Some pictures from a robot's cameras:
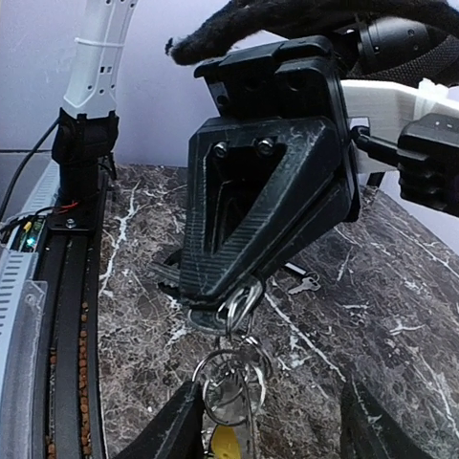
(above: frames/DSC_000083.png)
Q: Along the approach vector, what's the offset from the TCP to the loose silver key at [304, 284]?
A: Around 297 millimetres to go.
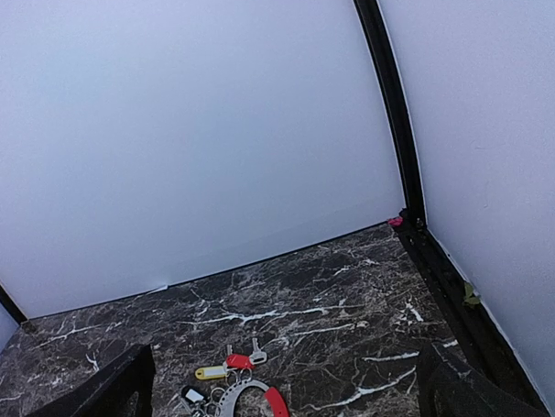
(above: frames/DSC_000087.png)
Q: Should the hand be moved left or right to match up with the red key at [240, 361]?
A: I'd say left.
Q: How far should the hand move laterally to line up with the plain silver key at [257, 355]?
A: Just about 38 millimetres left.
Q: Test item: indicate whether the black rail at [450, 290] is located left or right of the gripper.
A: Looks like right.
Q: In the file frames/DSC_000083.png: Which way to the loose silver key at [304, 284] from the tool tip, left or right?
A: The loose silver key at [304, 284]? right.
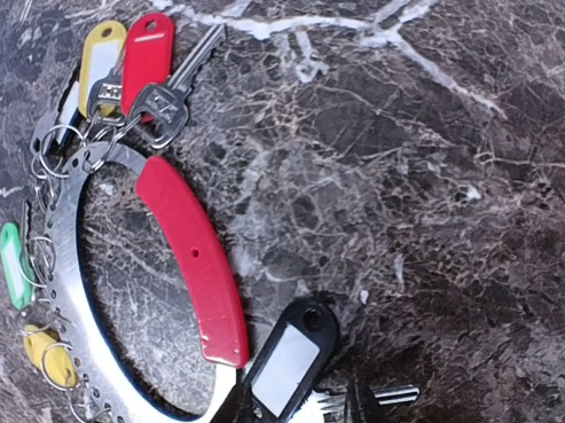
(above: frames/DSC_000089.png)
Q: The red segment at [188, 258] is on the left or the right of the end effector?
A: The answer is left.
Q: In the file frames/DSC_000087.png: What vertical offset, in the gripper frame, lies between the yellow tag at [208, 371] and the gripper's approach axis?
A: 288 millimetres down in the tool frame.
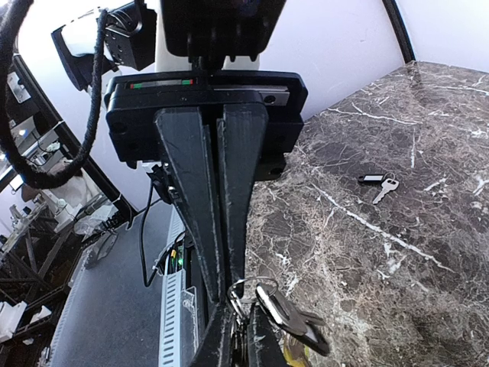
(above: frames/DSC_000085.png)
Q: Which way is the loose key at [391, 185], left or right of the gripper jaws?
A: I'm going with right.
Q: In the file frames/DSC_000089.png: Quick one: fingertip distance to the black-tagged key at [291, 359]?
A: I estimate 22 millimetres.
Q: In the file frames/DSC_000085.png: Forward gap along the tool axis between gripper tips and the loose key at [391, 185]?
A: The loose key at [391, 185] is 238 millimetres ahead.
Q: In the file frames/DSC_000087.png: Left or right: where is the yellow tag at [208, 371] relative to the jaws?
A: My answer: left.
